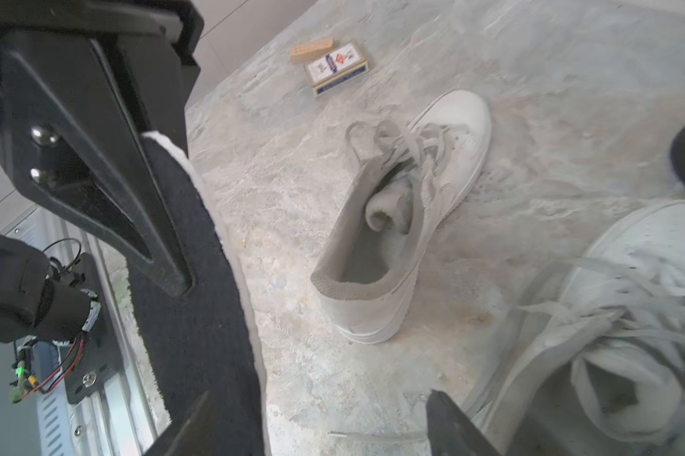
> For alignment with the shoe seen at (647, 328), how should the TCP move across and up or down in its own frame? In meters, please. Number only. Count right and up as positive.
[0.172, -0.033]
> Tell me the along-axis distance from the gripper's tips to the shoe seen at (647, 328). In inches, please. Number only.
2.6
